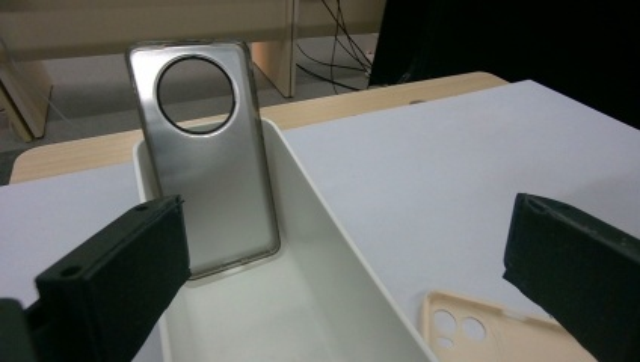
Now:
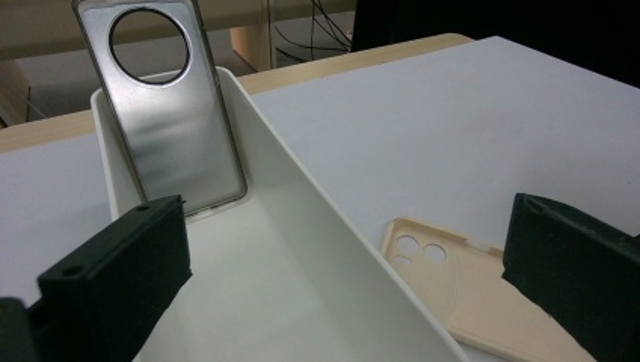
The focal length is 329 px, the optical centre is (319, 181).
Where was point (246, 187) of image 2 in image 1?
[279, 241]
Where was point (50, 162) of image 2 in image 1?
[77, 192]
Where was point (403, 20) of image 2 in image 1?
[426, 48]
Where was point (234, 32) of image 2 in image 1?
[256, 46]
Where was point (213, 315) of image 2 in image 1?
out of view
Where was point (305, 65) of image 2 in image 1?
[332, 99]
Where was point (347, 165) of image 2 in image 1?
[382, 219]
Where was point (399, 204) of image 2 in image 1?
[437, 270]
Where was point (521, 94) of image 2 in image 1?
[558, 148]
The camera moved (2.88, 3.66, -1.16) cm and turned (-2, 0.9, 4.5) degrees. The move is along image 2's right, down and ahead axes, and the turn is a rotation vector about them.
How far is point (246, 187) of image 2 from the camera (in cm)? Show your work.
Same point in image 1: (279, 241)
Lens distortion: small
With the camera's turn undone = (279, 241) rotated by (2, -0.9, -4.5) degrees = (278, 232)
Shift in y = 232 - 187 = 45 px
Pixels from centre = 232 - 181 = 51 px
Depth = (focal length * move down - pixels from centre * move ahead) / shift = (329 * 3.66 - 51 * (-1.16)) / 45 = (1204.14 - (-59.16)) / 45 = 1263.3 / 45 = 28.1 cm
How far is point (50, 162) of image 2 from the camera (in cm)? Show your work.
Same point in image 1: (77, 192)
Lens distortion: small
With the camera's turn undone = (77, 192) rotated by (2, -0.9, -4.5) degrees = (71, 200)
Shift in y = 200 - 162 = 38 px
Pixels from centre = 200 - 181 = 19 px
Depth = (focal length * move down - pixels from centre * move ahead) / shift = (329 * 3.66 - 19 * (-1.16)) / 38 = (1204.14 - (-22.04)) / 38 = 1226.18 / 38 = 32.3 cm
